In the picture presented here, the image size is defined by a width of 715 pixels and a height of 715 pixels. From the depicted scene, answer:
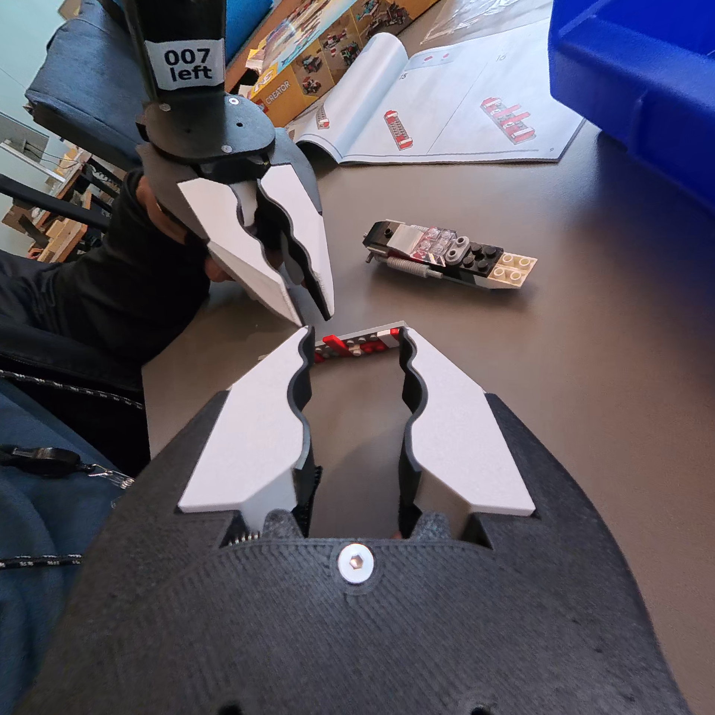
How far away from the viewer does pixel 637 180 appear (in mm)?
142

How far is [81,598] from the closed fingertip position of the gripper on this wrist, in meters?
0.125

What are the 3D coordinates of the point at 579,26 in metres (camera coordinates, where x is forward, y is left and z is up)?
(0.128, -0.095, 0.141)

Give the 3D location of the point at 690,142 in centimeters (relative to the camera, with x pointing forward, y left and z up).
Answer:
(9.7, -10.8, 7.0)

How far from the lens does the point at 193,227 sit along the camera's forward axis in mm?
158

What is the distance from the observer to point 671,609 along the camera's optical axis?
0.293 ft

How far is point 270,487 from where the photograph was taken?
0.066 m

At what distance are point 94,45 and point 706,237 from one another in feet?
4.155

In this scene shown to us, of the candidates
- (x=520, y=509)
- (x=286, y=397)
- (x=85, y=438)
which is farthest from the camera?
(x=85, y=438)

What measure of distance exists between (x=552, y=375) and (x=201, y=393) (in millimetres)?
264

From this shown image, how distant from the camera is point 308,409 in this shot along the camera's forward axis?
0.195 meters

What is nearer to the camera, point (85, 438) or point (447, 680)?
point (447, 680)

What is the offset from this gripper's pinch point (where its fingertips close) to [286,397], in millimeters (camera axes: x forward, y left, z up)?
(-62, 20, -27)

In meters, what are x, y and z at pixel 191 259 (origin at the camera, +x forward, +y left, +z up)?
(0.290, 0.160, 0.095)

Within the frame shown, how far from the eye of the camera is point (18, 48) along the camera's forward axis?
12.369ft

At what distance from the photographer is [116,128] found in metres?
0.750

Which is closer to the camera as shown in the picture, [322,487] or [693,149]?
[693,149]

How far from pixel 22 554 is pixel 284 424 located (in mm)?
240

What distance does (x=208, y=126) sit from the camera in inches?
7.00

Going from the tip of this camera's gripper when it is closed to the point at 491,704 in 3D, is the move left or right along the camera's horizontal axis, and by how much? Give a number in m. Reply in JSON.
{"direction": "right", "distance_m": 0.018}

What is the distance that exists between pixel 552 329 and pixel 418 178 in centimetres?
15.8

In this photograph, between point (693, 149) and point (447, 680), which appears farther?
point (693, 149)

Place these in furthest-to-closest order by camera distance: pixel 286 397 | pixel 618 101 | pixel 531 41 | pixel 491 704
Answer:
pixel 531 41
pixel 618 101
pixel 286 397
pixel 491 704

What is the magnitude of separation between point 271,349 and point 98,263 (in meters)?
0.207

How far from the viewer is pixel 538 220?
0.529ft

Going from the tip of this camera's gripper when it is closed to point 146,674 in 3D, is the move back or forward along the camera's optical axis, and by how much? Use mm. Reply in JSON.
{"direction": "back", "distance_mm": 114}

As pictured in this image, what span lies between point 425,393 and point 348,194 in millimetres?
233
